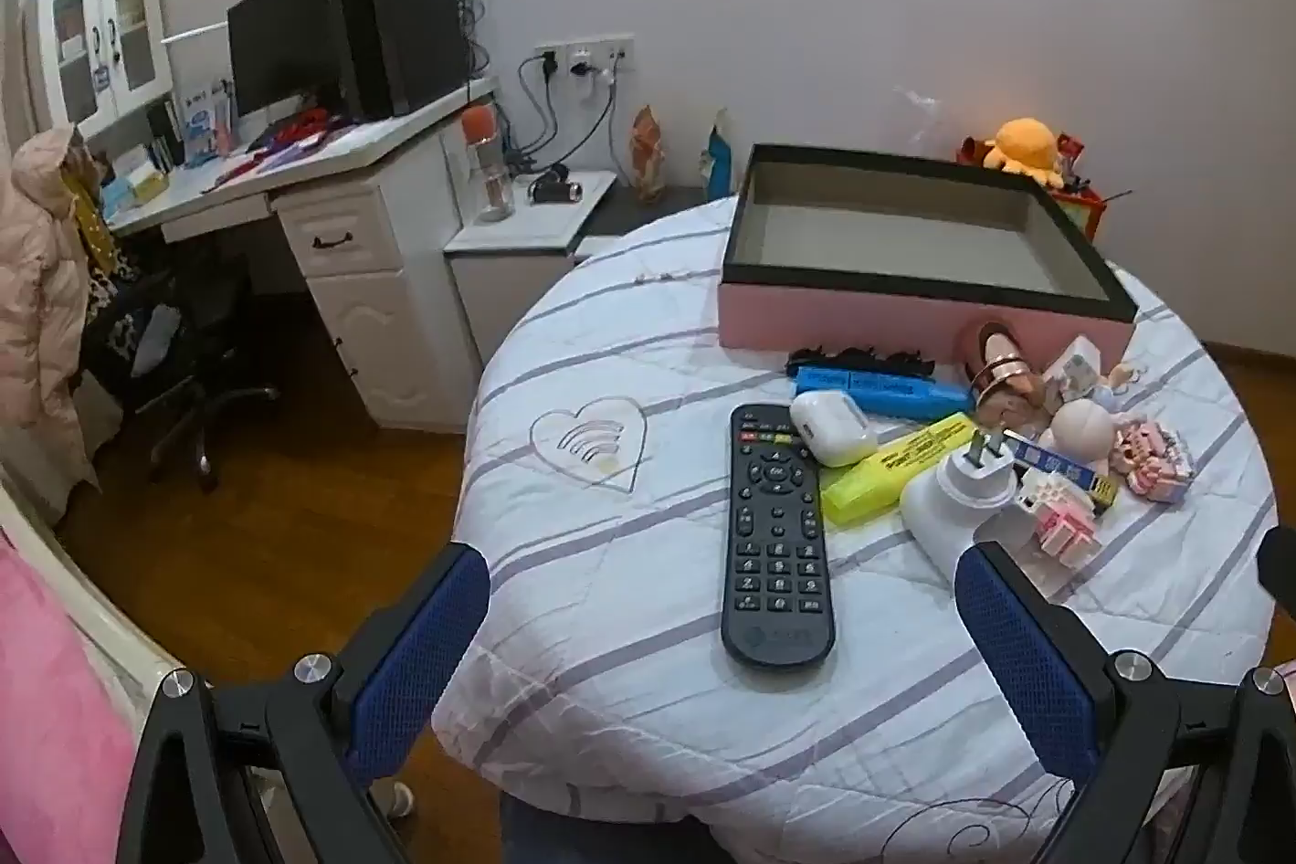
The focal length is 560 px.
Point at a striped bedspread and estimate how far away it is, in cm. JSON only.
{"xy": [595, 696], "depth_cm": 19.9}
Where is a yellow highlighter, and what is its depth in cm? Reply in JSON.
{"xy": [869, 490], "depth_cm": 25.5}
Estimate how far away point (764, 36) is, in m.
1.076
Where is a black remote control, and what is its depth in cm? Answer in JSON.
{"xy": [778, 597], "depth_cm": 21.3}
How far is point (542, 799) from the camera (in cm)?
23.8
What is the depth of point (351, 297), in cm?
99.4
